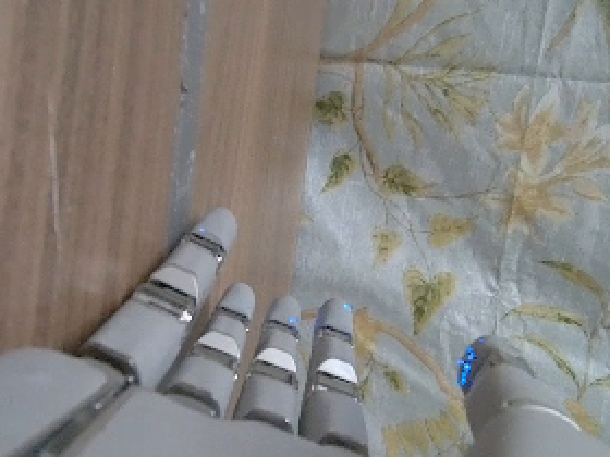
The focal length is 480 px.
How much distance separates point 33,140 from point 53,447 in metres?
0.045

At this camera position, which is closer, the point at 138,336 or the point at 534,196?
the point at 138,336

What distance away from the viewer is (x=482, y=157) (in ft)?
1.360

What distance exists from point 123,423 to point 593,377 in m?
0.433

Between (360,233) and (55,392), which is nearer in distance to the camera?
(55,392)

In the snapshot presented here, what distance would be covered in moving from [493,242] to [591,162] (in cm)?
9.0

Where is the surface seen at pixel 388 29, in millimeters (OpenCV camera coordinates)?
(70, -150, 434)

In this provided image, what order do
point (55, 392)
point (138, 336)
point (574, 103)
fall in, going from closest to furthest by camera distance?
point (55, 392) → point (138, 336) → point (574, 103)

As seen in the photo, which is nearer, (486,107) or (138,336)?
(138,336)

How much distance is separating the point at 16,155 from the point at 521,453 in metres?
0.081

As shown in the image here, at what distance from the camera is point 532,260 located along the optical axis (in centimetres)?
40.5

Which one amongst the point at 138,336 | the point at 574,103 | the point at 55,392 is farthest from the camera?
the point at 574,103

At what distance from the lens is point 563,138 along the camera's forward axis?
397 mm

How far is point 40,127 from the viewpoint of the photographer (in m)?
0.081

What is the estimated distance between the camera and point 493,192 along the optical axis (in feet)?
1.353

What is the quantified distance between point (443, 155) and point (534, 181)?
7.5 cm

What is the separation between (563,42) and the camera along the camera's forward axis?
395mm

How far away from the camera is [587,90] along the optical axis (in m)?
0.390

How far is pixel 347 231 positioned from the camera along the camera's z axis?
0.436m

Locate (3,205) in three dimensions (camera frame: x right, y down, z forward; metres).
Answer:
(-0.045, -0.003, 0.074)

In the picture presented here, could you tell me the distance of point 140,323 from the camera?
98 millimetres

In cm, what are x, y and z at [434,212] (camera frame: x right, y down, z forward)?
(11.1, -1.0, 42.3)
